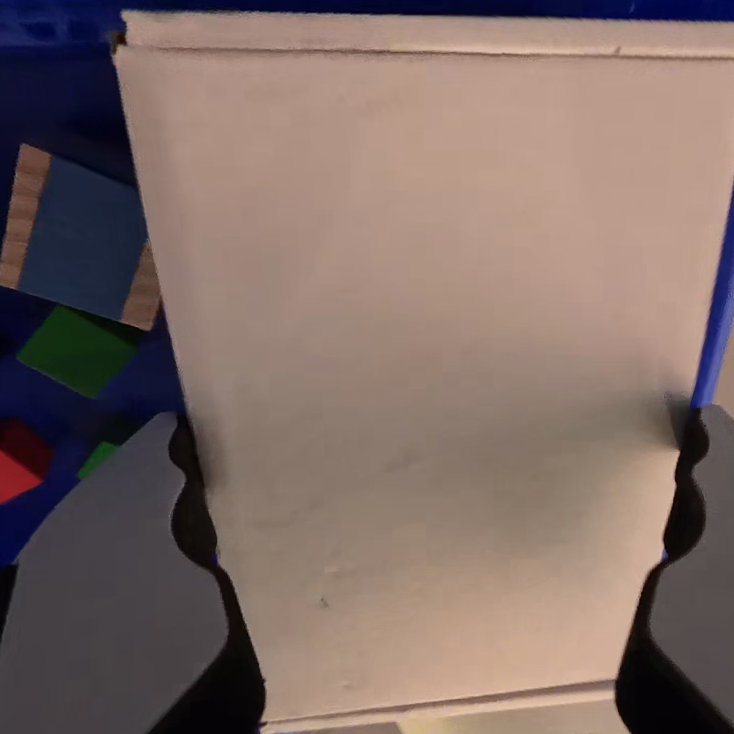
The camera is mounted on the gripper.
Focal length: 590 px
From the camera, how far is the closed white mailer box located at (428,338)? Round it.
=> Somewhere near 11 cm.
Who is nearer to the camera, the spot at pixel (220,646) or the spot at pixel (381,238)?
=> Should be the spot at pixel (220,646).
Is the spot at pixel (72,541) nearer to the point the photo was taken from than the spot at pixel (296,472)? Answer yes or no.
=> Yes
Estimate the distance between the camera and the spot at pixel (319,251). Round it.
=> Estimated at 11 cm.
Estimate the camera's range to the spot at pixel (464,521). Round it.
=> 13 cm from the camera.
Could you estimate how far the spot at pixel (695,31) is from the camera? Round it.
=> It's roughly 10 cm from the lens.
